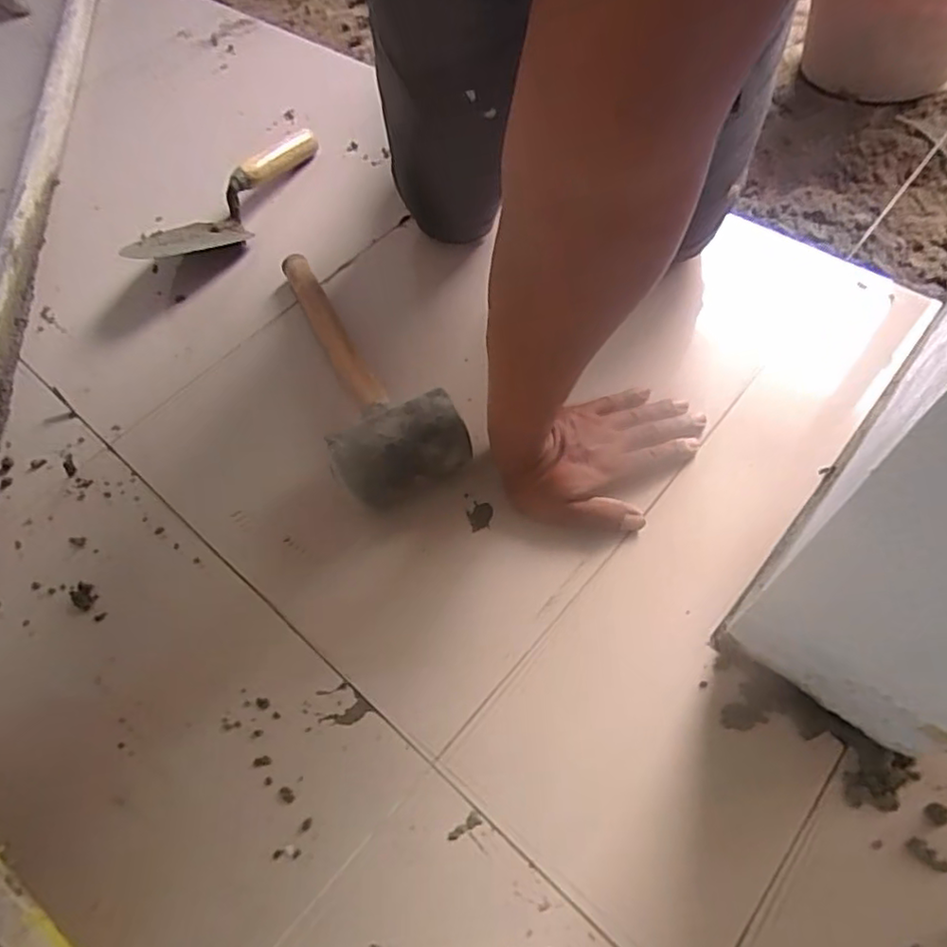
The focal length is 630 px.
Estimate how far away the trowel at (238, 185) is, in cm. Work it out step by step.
Endpoints: (134, 260), (313, 133)
Actual size ~ 24.6 cm
Apparent size = sqrt((313 - 134)**2 + (260 - 133)**2) = 219 px
Distance from the camera = focal length * actual size / apparent size = 630 * 24.6 / 219 = 70.8 cm
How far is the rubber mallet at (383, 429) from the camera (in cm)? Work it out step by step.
Endpoints: (296, 253), (412, 493)
Actual size ~ 23.7 cm
Apparent size = sqrt((412 - 296)**2 + (493 - 253)**2) = 267 px
Distance from the camera = focal length * actual size / apparent size = 630 * 23.7 / 267 = 55.9 cm
